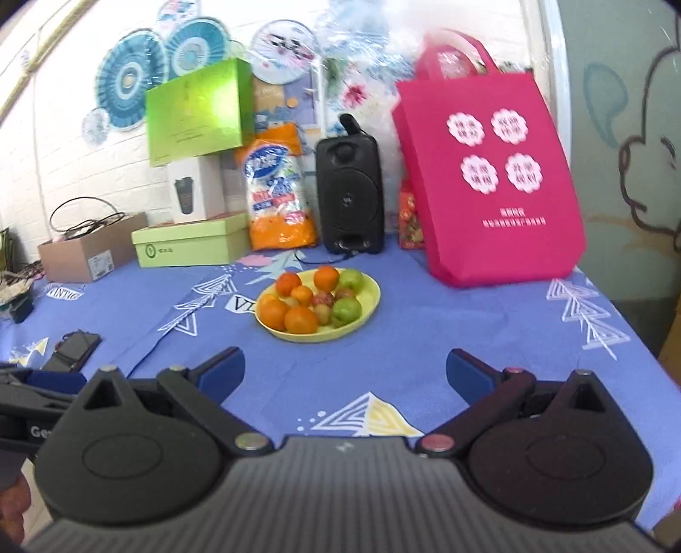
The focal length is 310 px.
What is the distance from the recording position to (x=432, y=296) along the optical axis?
1.486 ft

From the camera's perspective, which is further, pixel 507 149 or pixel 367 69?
pixel 367 69

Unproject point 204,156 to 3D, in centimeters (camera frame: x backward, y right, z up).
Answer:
(-62.5, -30.7, 25.9)

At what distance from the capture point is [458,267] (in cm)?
44.8

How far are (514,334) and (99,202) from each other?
45.46 inches

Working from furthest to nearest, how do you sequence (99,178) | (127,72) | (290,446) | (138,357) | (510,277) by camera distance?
(99,178) > (127,72) > (510,277) > (138,357) > (290,446)

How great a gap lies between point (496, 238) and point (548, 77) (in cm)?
44.2

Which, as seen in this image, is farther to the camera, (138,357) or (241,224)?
(241,224)

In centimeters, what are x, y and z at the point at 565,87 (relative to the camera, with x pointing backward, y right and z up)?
(-48.0, 49.5, 41.1)

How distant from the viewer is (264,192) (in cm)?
64.3

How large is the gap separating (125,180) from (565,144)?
1167 mm

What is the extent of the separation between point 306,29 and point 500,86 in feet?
1.43

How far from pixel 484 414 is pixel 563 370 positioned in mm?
305

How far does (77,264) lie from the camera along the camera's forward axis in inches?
23.20

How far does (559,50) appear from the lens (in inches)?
17.55

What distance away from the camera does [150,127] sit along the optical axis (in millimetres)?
614

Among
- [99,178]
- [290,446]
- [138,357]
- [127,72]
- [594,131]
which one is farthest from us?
[99,178]

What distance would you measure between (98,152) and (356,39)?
835 mm

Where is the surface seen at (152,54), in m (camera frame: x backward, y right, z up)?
(-0.598, -0.525, 0.603)

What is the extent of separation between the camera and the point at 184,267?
24.98 inches

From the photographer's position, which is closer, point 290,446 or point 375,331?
point 290,446

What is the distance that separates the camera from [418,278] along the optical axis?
499 millimetres

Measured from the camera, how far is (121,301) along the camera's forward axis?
0.51 metres
